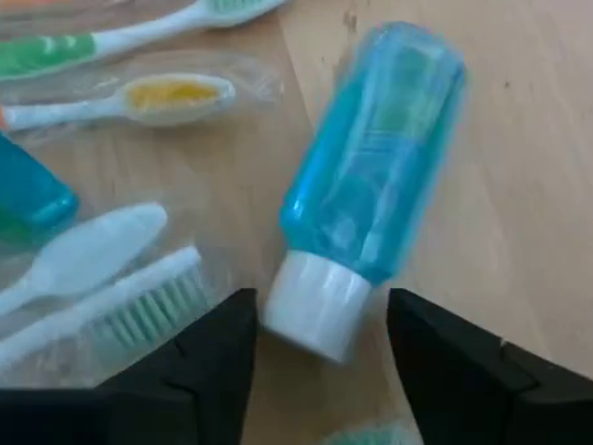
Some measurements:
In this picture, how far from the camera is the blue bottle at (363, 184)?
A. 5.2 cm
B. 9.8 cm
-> B
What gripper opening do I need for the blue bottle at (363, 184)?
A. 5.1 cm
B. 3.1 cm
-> B
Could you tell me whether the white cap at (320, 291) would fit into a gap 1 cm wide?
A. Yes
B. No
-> B
